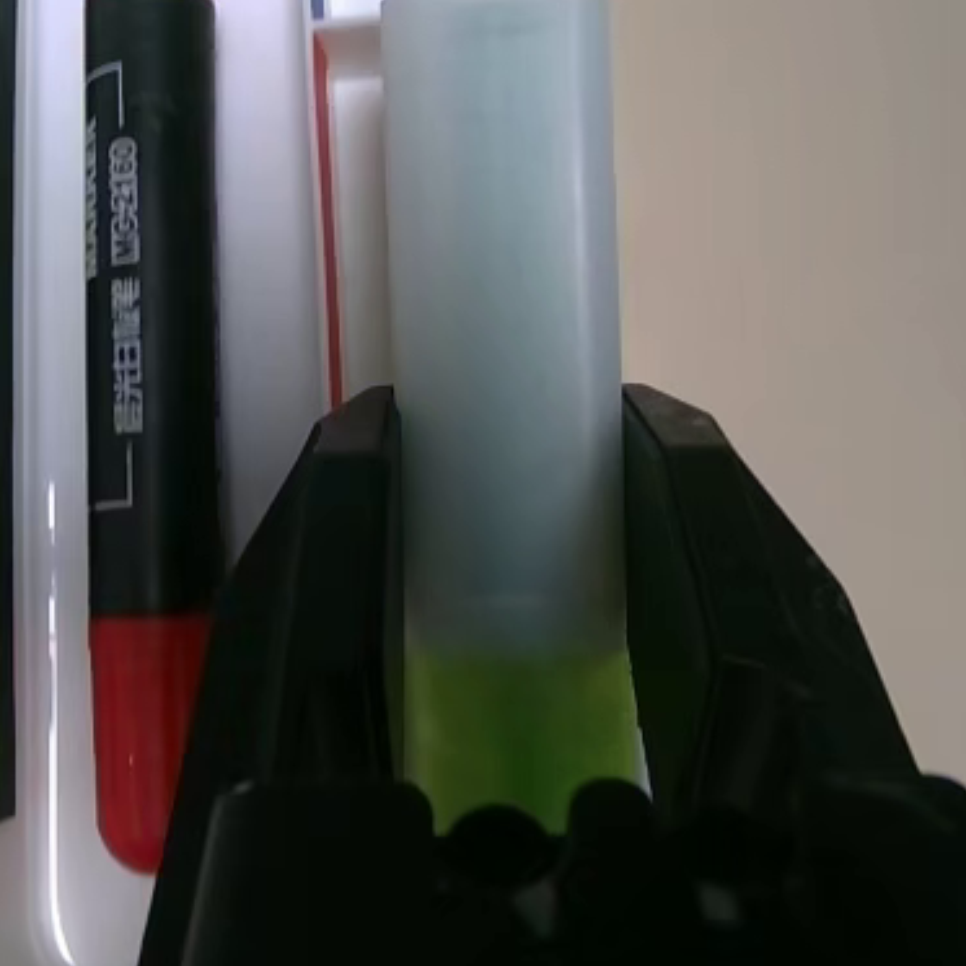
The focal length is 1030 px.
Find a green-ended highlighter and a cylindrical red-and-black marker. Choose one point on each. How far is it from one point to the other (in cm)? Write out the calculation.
Green-ended highlighter: pixel (493, 19), depth ~ 11.8 cm
Cylindrical red-and-black marker: pixel (154, 327), depth ~ 13.6 cm
Gap in the image plane ~ 5.6 cm
Depth gap = 13.6 - 11.8 = 1.8 cm
Straight-line distance = sqrt(gap in the image plane**2 + depth gap**2) = sqrt(5.6**2 + 1.8**2) = 5.9 cm
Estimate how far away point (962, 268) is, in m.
0.146
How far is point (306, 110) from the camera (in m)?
0.152
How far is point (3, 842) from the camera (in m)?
0.133
